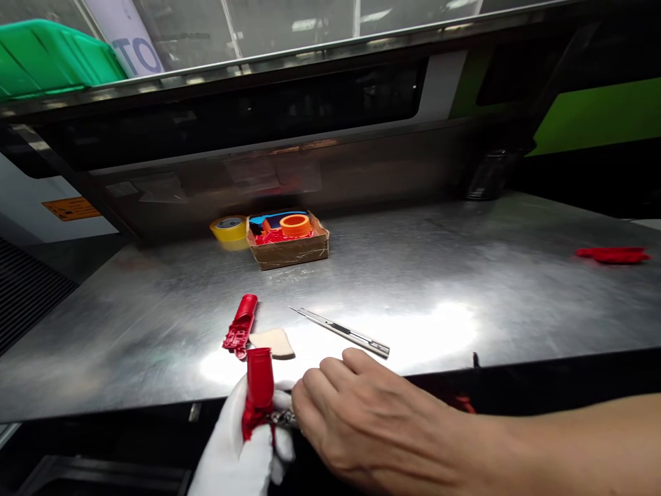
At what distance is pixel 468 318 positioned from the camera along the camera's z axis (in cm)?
34.2

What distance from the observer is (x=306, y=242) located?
1.402 ft

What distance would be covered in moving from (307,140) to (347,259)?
1.295 feet

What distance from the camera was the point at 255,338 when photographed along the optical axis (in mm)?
294

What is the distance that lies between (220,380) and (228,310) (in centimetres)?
13.5

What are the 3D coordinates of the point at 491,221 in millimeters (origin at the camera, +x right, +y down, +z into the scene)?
(368, -83, 591)

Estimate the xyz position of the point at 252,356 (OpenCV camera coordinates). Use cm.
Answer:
(-7.9, 14.6, 21.0)

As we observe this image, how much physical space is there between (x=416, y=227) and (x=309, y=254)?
0.29m

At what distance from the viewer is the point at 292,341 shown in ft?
1.00

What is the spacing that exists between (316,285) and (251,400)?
235 mm

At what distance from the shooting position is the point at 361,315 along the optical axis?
1.126 feet

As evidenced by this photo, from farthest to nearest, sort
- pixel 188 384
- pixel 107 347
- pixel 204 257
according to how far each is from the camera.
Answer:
pixel 204 257, pixel 107 347, pixel 188 384

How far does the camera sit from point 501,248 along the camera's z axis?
0.49 metres

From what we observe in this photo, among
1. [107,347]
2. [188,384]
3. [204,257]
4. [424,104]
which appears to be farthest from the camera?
[424,104]

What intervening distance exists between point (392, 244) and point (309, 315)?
0.29 m

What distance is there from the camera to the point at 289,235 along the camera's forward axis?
21.25 inches

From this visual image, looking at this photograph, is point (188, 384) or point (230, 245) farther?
point (230, 245)

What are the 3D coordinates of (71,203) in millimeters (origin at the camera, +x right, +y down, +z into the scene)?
(-733, -169, 501)

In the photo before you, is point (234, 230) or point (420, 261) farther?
point (234, 230)

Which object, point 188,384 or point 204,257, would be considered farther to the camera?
point 204,257

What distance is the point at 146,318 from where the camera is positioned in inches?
13.36

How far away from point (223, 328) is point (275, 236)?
307 mm

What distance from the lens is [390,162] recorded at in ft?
2.05
